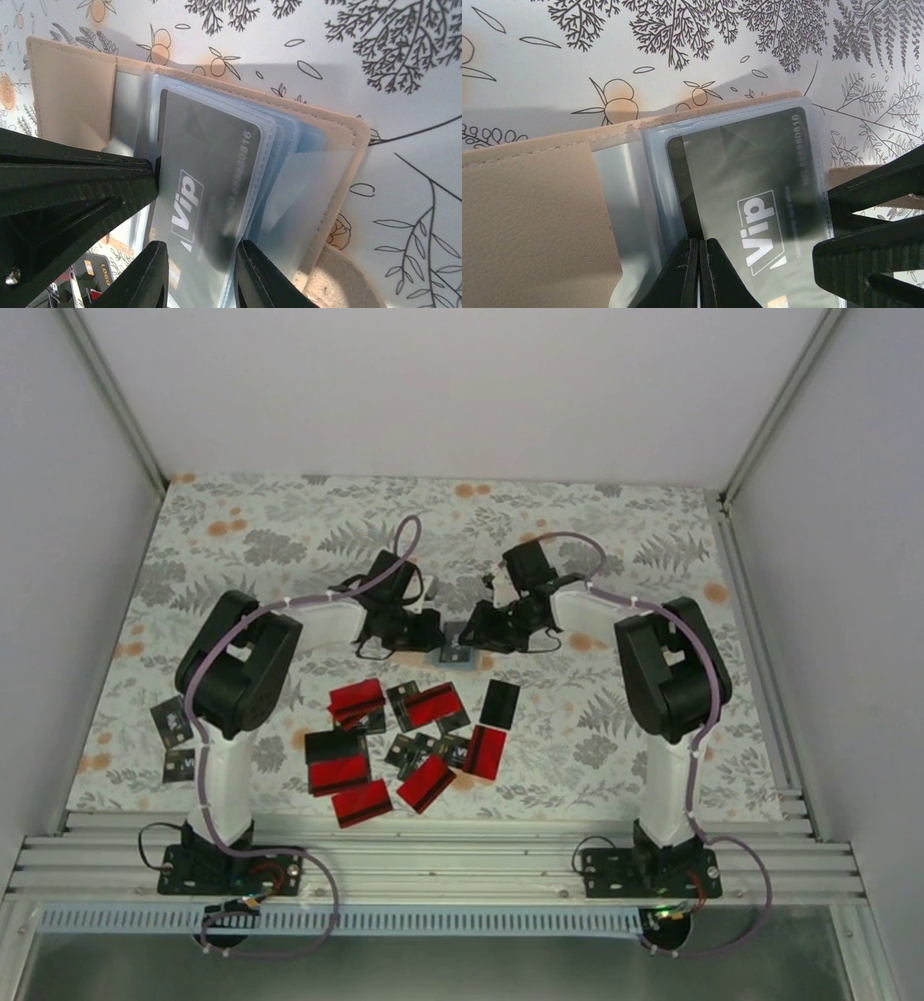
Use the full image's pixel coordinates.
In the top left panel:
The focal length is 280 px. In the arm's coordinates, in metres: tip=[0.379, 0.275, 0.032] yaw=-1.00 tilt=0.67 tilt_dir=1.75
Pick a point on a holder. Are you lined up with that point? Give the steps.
Holder: at (73, 90)
Going straight down, the gripper lands at: (213, 248)
Gap right in the image: about -0.092 m
Gap up in the image: about 0.059 m
Image right, in the arm's axes = (cos(yaw), sin(yaw)) = (cos(-1.00), sin(-1.00)) = (0.540, -0.841)
Image up, in the arm's axes = (-sin(yaw), cos(yaw)) = (0.841, 0.540)
Move = gap right * image right + gap up * image up = -0.092 * (0.540, -0.841) + 0.059 * (0.841, 0.540) = (0.000, 0.109) m
Goal = tip + move = (0.379, 0.275) + (0.000, 0.109) = (0.379, 0.384) m
Distance to move = sqrt(0.000^2 + 0.109^2) = 0.109 m
Lined up (within 0.02 m)? 0.109 >= 0.02, so no
